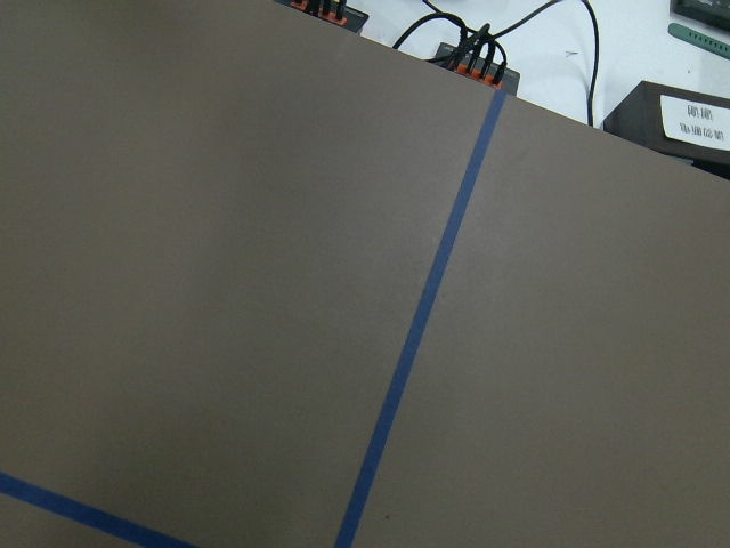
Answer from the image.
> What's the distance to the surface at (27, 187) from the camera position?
0.36 m
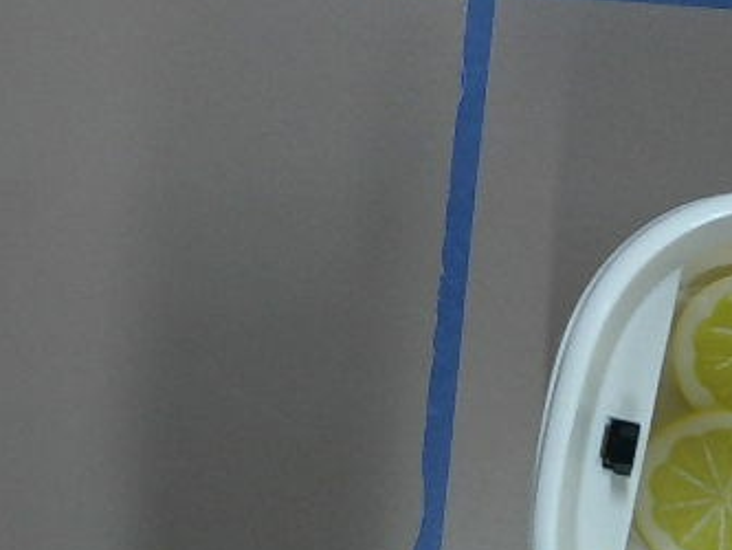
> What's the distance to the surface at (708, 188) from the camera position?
0.35 m
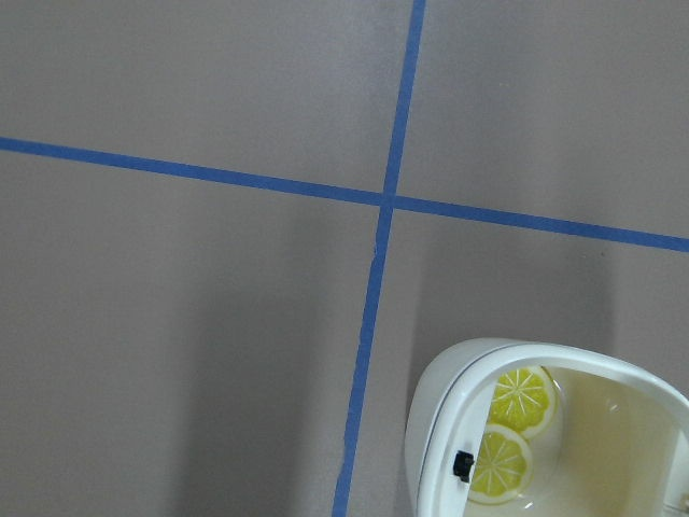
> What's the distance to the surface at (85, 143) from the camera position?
0.39 m
